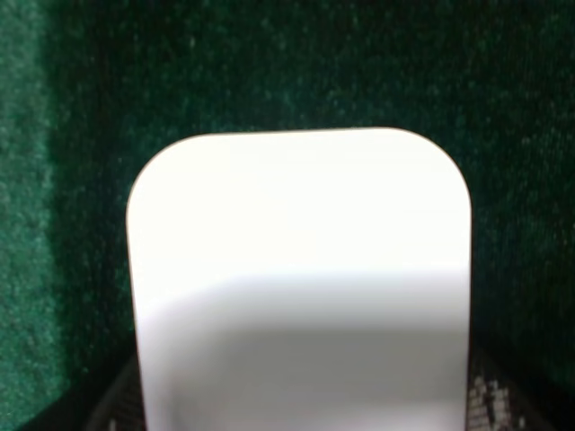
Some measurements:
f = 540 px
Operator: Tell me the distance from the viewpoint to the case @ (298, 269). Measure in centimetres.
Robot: roughly 9.3 centimetres
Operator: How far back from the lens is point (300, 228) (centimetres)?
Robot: roughly 9.2 centimetres
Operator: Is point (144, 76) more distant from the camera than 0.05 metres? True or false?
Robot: true
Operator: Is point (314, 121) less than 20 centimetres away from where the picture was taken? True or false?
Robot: true
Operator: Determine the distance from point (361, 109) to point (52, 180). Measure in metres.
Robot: roughly 0.070 metres
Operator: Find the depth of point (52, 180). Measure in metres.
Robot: roughly 0.121 metres
